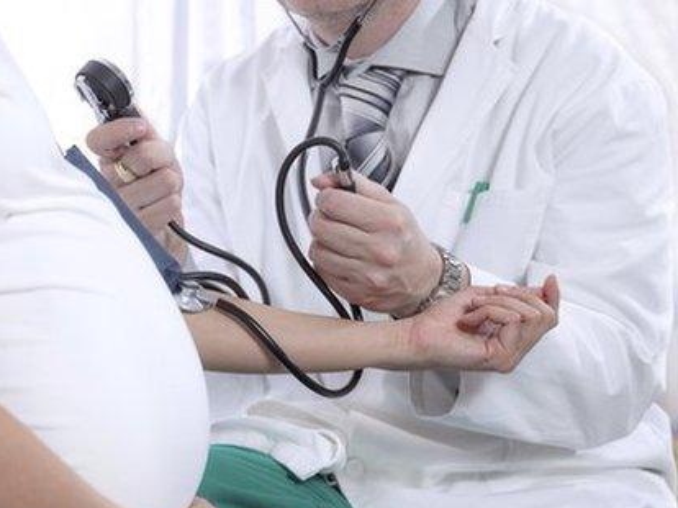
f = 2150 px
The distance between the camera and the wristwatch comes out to 5.8 feet.
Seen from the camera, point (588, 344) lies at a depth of 5.9 feet.
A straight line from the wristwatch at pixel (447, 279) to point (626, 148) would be 0.8 feet long.
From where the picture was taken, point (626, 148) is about 6.2 feet away.
